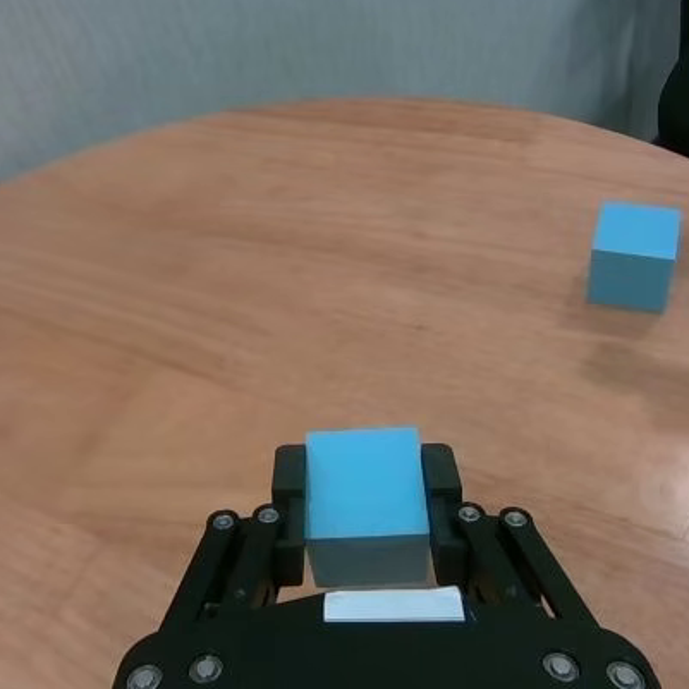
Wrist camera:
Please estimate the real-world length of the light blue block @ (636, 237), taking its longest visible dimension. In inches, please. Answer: 1.6
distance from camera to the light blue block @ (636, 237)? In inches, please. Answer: 10.2
